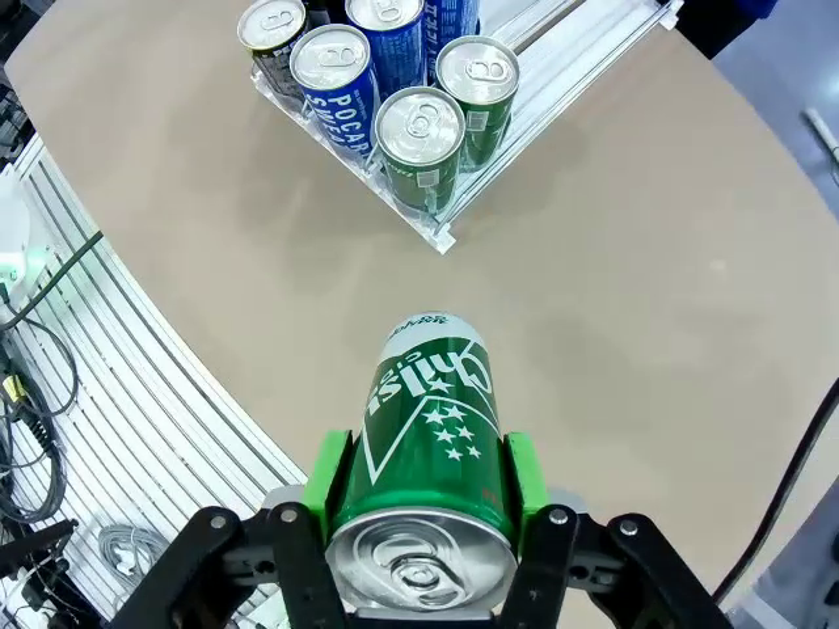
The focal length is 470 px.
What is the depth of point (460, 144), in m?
0.26
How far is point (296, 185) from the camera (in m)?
0.40
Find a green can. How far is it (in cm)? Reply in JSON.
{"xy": [421, 123], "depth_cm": 25.6}
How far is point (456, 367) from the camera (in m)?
0.15
